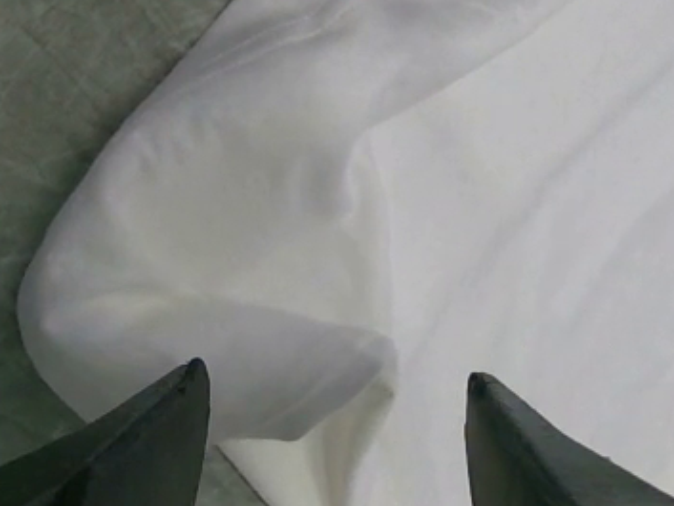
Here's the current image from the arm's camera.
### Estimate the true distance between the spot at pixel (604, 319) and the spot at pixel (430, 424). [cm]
10.7

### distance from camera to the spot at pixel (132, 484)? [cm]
10.2

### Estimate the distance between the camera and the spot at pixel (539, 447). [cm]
10.0

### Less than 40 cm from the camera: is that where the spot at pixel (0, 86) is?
Yes

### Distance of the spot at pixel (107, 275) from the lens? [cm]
18.0

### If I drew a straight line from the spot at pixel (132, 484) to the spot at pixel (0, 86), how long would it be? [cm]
10.5

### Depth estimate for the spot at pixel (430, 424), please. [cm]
27.7

